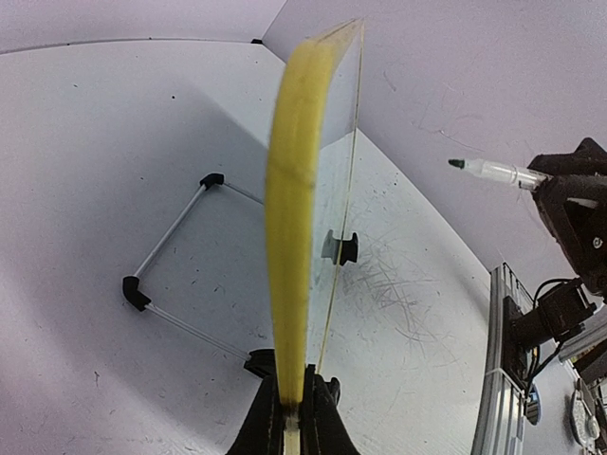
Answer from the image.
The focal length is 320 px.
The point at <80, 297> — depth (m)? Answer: Roughly 0.176 metres.
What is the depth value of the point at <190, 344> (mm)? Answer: Depth: 202 millimetres.
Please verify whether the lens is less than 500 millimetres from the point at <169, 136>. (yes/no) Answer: Yes
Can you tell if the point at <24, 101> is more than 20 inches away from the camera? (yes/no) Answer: No
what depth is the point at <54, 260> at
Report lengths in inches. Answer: Approximately 7.0 inches.
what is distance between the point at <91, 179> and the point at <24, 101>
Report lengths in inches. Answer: I get 5.2 inches.
